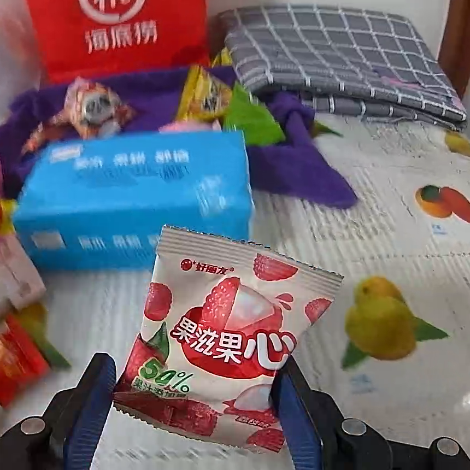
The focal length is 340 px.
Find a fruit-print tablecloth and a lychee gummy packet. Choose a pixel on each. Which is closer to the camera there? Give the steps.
Fruit-print tablecloth: at (433, 384), depth ~ 16.4 cm
Lychee gummy packet: at (223, 335), depth ~ 10.5 cm
Comparison: 10.5 < 16.4
Closer to the camera: lychee gummy packet
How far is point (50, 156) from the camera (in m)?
0.229
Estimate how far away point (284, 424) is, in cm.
9.5
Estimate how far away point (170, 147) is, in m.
0.218
